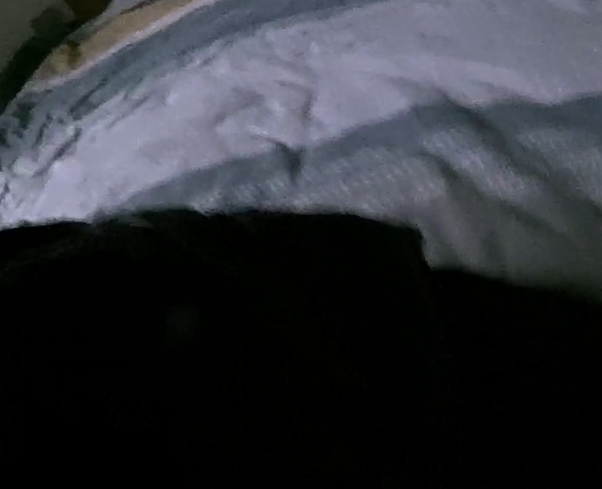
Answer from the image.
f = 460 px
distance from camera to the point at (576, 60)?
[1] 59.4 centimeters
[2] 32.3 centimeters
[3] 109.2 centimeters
[2]
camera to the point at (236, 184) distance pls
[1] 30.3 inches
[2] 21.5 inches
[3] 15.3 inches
[3]
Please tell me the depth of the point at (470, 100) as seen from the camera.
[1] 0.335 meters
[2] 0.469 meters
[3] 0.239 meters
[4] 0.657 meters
[1]
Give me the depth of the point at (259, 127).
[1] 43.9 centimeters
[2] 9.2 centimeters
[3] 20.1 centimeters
[1]
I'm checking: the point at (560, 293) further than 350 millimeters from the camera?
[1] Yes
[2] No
[2]
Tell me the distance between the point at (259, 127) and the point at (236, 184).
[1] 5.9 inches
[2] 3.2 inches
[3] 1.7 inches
[2]
